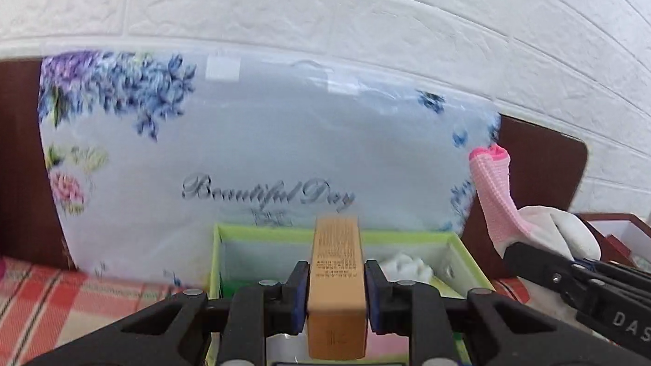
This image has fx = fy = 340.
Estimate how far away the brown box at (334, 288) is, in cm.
11.7
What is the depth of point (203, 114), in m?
0.277
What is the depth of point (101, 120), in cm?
25.3
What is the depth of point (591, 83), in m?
0.378
